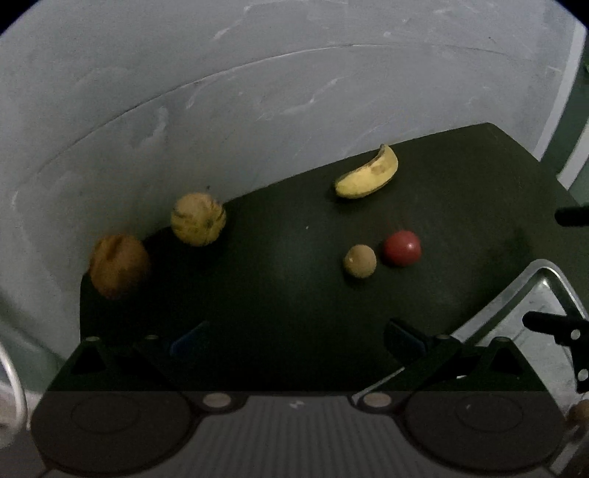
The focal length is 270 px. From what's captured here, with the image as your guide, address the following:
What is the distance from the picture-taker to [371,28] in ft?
0.654

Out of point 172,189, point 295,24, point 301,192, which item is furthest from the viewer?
point 301,192

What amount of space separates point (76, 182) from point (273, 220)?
206mm

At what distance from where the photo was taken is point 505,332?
0.175 m

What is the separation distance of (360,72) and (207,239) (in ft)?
0.765

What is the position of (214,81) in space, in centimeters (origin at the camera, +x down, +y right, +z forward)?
(-14.6, -6.9, 19.4)

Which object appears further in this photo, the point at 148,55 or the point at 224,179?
the point at 224,179

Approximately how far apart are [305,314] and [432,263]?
0.405 ft

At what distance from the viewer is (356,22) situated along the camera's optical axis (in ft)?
0.626

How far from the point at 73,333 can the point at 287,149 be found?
0.437m

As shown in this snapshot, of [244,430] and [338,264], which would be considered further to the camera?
[338,264]

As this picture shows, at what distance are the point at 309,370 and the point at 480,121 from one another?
0.504m

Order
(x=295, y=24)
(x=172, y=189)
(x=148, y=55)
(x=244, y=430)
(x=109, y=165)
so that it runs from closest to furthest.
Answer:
(x=244, y=430) → (x=148, y=55) → (x=295, y=24) → (x=109, y=165) → (x=172, y=189)

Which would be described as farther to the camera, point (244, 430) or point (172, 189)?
point (172, 189)

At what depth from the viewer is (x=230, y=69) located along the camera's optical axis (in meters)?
0.191

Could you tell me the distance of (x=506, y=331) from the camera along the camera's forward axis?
0.175m

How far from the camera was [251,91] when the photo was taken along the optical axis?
215 mm

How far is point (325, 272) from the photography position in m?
0.233

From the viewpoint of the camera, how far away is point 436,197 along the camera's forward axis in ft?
0.891

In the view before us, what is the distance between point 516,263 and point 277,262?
246 millimetres

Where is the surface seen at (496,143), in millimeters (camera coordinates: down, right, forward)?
(-177, 330, 332)

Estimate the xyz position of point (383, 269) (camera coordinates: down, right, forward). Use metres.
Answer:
(0.015, 0.077, 0.229)

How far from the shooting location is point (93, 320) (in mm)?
223
